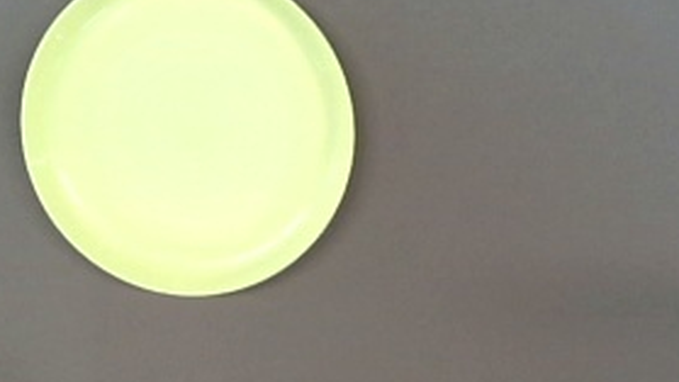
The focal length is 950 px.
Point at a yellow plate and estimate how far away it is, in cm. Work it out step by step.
Pixel: (188, 113)
Edge pixels: (23, 128), (351, 128)
Size in the image = 351 - 23 = 328 px
Actual size ≈ 18.4 cm
Depth = focal length * actual size / size in the image = 950 * 18.4 / 328 = 53.3 cm
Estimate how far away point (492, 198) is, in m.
0.551
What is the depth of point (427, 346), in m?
0.579
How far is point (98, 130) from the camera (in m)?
0.533
